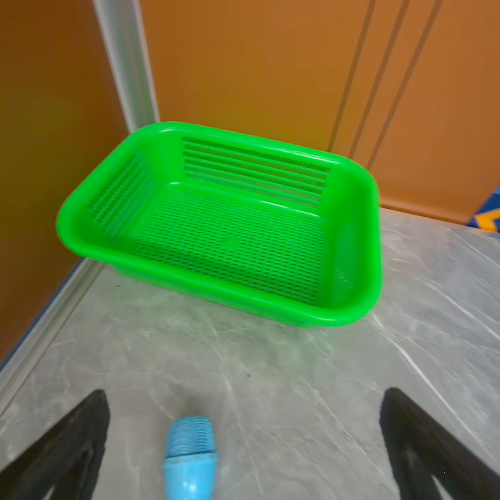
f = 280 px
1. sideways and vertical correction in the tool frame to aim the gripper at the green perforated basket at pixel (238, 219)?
Shift 1.6 centimetres left and 8.5 centimetres down.
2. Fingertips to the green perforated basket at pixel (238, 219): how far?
37.9 centimetres from the fingertips.
